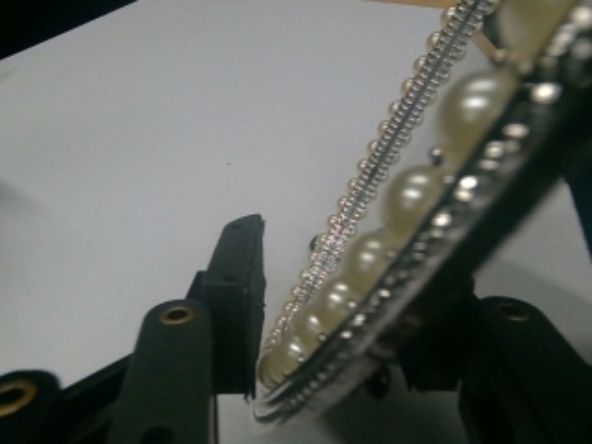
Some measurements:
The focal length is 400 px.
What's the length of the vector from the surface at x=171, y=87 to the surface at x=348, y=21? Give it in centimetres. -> 17.2 centimetres
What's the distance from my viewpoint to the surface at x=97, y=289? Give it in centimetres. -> 17.4 centimetres
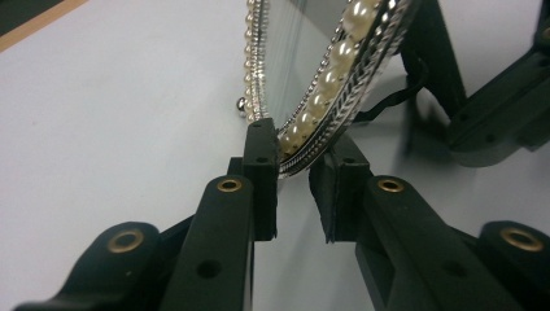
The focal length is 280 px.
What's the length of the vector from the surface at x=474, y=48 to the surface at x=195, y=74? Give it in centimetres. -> 20.1 centimetres
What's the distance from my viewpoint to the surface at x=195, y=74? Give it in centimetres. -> 21.6 centimetres
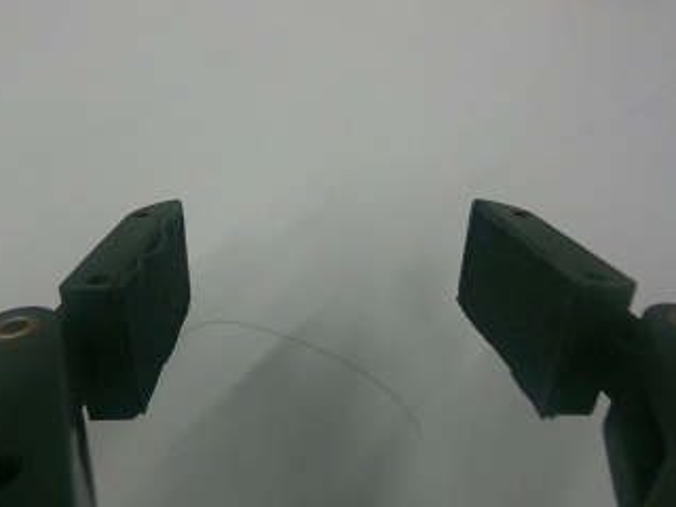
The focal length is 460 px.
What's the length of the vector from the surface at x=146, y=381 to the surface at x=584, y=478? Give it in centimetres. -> 9.7 centimetres
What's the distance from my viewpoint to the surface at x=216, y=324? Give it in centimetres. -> 12.7 centimetres
